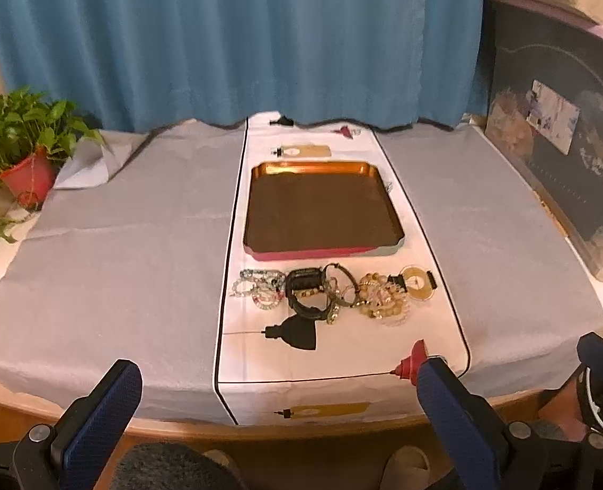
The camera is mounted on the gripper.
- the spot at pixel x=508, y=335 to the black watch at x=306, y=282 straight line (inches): 12.0
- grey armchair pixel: No grey armchair in view
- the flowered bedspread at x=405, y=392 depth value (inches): Not found
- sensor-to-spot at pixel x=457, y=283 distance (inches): 17.7
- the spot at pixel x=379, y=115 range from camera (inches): 29.0
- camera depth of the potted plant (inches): 20.2
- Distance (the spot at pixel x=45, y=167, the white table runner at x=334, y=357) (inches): 29.1
